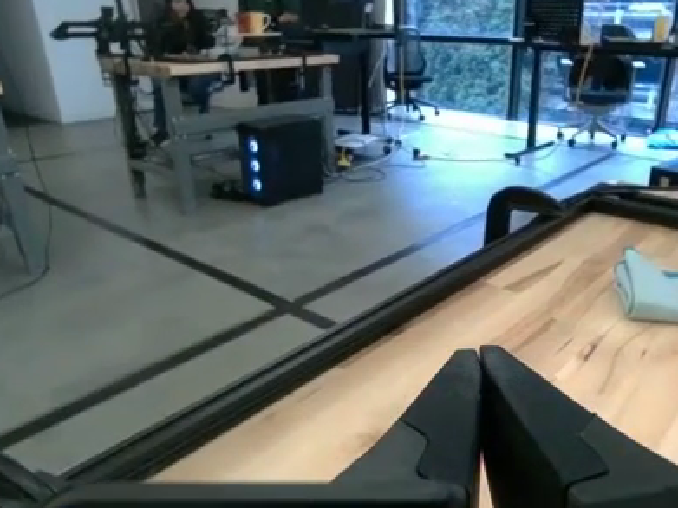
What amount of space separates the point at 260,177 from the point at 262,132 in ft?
0.830

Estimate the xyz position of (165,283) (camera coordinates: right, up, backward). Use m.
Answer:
(-0.721, -0.128, -2.511)

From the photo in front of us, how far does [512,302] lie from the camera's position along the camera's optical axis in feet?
1.710

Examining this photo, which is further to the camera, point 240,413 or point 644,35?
point 644,35

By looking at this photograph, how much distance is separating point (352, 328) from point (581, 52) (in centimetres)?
366.4

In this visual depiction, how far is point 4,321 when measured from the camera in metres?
2.301

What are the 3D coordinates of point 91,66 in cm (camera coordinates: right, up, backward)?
(-210.0, 160.6, -523.8)

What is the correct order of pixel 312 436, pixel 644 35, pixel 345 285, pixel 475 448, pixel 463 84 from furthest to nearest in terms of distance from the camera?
pixel 463 84
pixel 644 35
pixel 345 285
pixel 312 436
pixel 475 448

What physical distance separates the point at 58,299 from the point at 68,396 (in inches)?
29.19

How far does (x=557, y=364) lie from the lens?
1.379ft

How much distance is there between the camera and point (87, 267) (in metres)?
2.725

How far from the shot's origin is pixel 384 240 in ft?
9.302

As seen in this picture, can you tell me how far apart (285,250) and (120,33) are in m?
1.557

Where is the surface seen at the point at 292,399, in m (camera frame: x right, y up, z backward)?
(-0.032, -0.103, -0.403)

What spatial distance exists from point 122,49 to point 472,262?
3176mm

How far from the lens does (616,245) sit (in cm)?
63.8

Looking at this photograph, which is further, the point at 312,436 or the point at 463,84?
the point at 463,84

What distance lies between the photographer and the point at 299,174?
11.345 feet

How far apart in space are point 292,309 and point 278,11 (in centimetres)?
215.0

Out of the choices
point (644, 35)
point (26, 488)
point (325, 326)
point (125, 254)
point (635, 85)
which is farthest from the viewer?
point (635, 85)

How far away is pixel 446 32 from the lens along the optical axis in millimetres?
4863

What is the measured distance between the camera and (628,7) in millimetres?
3886

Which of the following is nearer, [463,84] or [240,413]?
[240,413]
